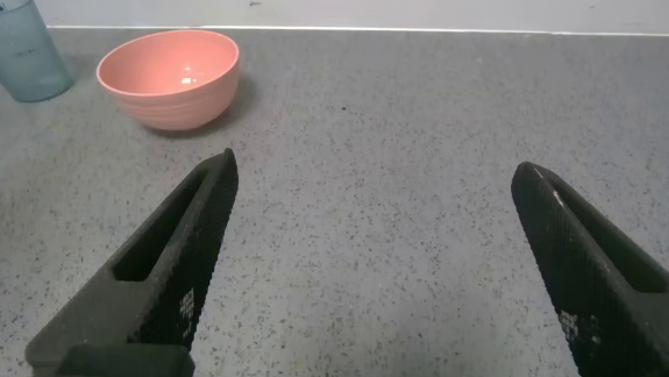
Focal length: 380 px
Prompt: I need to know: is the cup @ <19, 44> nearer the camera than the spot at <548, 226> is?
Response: No.

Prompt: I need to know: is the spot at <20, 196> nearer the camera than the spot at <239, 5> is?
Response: Yes.

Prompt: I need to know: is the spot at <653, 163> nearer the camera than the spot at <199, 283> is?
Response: No.

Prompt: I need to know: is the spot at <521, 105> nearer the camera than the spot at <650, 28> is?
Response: Yes.

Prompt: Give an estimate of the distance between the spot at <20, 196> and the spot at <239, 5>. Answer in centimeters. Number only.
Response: 41.6

